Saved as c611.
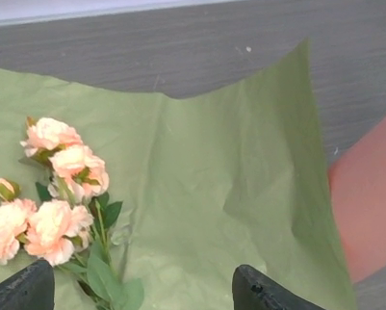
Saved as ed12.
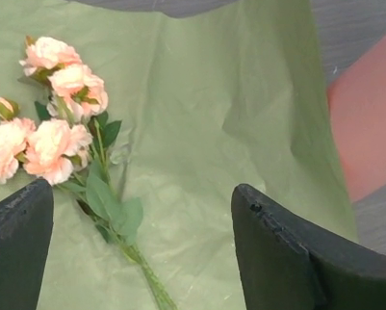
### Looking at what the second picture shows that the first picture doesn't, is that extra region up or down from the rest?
down

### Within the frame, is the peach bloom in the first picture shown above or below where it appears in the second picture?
below

